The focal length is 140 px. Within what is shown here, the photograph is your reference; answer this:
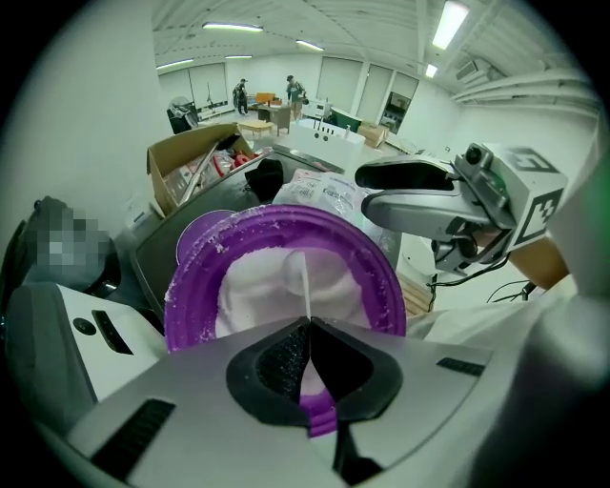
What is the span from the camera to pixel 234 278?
5.54 inches

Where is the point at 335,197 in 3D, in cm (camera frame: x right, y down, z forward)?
(5.4, -9.5, 27.1)

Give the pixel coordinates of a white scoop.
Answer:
(305, 279)

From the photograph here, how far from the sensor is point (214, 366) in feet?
0.13

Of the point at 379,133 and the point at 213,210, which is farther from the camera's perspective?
the point at 379,133

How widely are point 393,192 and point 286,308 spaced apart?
0.15m

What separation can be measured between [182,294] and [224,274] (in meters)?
0.06

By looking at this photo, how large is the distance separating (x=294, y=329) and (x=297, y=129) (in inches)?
134.72

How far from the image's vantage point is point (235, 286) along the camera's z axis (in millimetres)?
139

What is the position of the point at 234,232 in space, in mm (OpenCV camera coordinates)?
(-64, -13, 120)

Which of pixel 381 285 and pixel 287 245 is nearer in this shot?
pixel 381 285

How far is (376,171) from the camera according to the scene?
0.13m

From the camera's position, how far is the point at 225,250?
0.12 meters

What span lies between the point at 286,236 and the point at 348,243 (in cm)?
6.7

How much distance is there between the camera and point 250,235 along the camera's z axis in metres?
0.14

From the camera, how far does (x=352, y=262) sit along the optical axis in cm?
13.9

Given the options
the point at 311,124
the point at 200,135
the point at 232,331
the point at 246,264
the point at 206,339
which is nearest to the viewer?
the point at 206,339

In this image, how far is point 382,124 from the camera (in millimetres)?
3548
